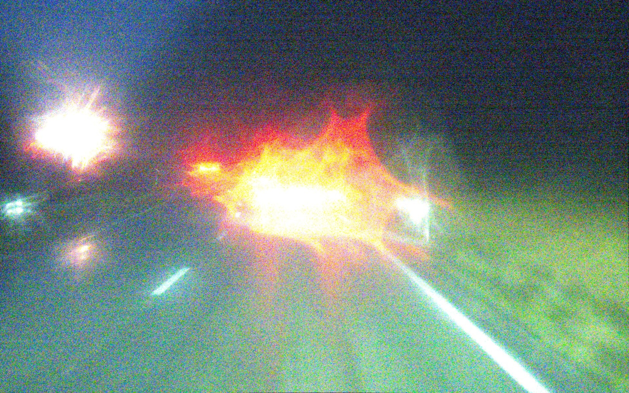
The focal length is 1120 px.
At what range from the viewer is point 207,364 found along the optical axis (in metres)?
9.15

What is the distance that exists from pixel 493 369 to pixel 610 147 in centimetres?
1491

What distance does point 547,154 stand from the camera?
104 feet

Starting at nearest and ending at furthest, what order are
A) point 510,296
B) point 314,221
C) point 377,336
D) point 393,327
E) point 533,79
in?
point 377,336
point 393,327
point 510,296
point 314,221
point 533,79

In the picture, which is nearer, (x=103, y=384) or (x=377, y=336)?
(x=103, y=384)

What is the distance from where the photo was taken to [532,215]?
21.6 metres

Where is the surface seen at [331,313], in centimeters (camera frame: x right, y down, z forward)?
(21, 134, 1254)

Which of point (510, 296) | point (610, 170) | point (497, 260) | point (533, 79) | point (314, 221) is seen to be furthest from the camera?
point (533, 79)

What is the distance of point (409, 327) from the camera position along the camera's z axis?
11.0 m

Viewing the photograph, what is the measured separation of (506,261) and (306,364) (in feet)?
30.9

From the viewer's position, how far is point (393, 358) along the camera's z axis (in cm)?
932

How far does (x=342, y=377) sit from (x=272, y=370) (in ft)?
2.32

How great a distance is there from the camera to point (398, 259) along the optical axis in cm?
2031

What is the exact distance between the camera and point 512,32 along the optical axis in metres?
35.9

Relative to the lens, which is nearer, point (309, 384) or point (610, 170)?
point (309, 384)

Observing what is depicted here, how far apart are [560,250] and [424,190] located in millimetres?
9138

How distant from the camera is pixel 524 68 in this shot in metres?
32.6

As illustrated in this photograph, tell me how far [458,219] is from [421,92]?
27265 millimetres

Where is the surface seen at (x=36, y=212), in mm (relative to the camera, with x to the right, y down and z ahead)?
(-6380, 450, 26002)

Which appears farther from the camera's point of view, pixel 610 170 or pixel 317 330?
pixel 610 170

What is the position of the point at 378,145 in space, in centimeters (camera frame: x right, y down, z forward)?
(364, -255, 6188)

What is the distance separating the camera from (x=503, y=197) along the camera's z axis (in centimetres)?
2735

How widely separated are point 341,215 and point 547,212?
671 cm
